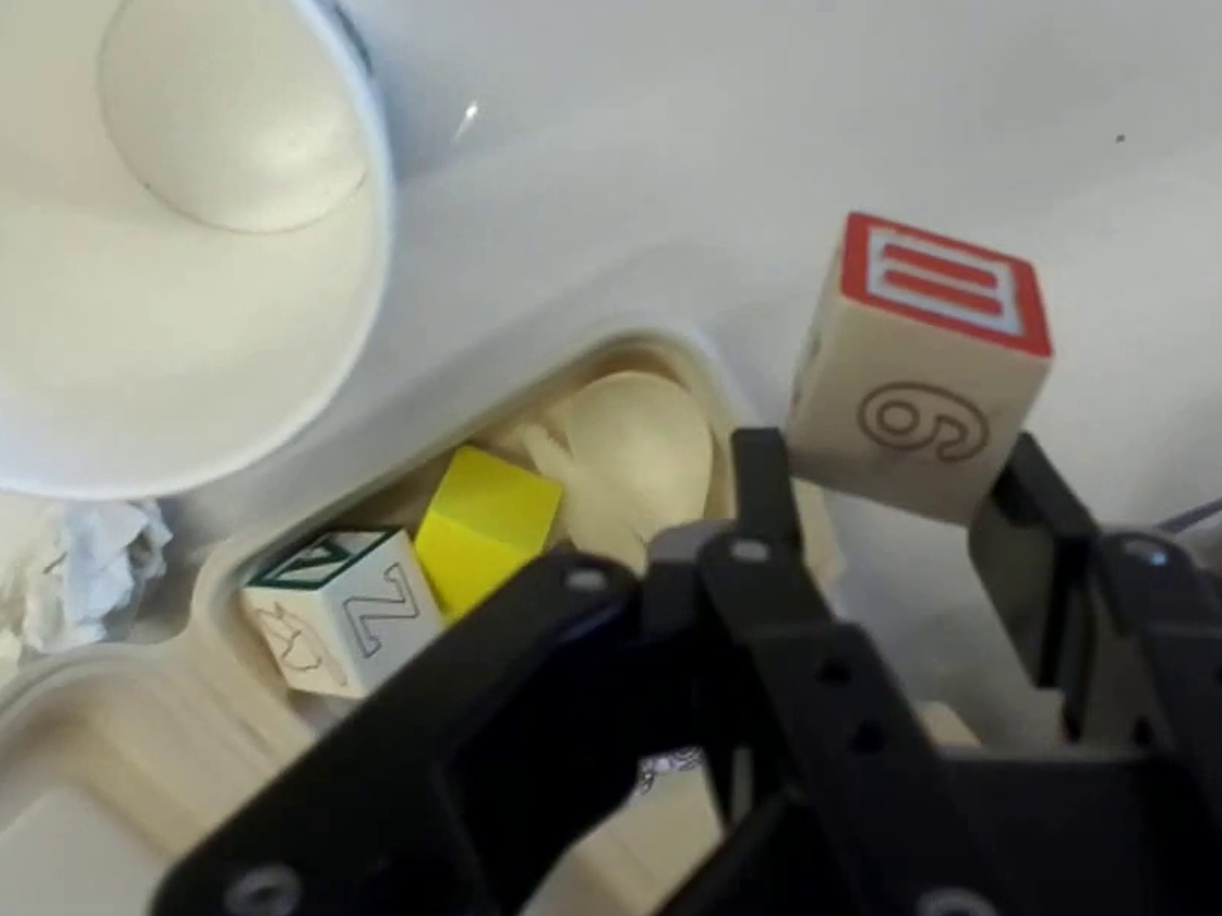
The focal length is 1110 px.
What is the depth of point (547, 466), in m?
0.290
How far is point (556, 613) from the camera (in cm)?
11.2
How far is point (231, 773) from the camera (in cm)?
28.9
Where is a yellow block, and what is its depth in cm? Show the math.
Position in the image: (487, 526)
Edges: (443, 613), (516, 466)
Size in the image = √((516 − 443)² + (613 − 466)²) = 164 px
Actual size ≈ 4.2 cm
Distance from the camera = focal length × actual size / size in the image = 1110 × 4.2 / 164 = 28.4 cm
